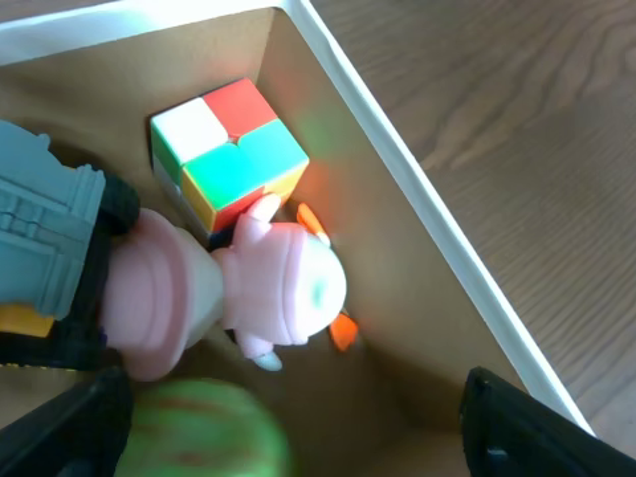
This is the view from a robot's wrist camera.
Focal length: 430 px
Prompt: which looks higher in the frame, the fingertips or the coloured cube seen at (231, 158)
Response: The coloured cube seen at (231, 158) is higher in the frame.

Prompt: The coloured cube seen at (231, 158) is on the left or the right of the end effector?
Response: I'd say left.

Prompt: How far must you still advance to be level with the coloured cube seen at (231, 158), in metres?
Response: 0.102 m more.

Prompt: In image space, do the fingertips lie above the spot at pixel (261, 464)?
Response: Yes.

